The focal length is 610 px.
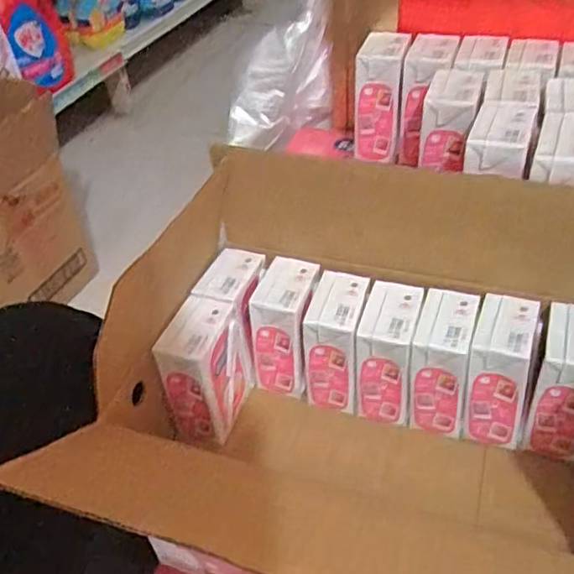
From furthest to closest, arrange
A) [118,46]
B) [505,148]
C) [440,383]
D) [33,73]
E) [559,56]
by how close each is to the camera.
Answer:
[118,46] > [33,73] > [559,56] > [440,383] > [505,148]

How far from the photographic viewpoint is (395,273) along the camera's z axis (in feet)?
1.672

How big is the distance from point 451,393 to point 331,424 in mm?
108

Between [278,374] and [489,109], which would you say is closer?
[489,109]

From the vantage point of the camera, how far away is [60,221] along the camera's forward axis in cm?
113.3

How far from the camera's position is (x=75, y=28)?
1.656 metres

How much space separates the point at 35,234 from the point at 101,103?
2.386ft

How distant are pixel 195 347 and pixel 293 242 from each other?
0.129m

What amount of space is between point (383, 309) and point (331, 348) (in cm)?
5.2

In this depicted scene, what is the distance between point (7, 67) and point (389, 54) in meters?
1.074

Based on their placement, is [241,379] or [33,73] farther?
[33,73]

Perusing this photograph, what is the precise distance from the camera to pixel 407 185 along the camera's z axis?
45.3 cm

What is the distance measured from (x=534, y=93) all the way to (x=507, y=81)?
2.8 cm

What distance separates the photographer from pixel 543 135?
1.437 ft

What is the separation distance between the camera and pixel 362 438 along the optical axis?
0.515 m

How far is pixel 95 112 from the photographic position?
67.18 inches

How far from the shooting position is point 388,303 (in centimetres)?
48.8

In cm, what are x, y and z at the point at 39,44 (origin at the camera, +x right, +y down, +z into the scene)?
(-57.4, -56.2, 141.4)

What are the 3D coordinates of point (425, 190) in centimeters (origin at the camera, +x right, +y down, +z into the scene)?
(10.3, -7.1, 45.3)

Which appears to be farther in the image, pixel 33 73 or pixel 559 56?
pixel 33 73

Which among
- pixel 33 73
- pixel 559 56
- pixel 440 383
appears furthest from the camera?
pixel 33 73

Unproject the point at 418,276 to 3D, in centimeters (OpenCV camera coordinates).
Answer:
(10.9, -0.9, 50.8)

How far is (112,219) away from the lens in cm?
178.7
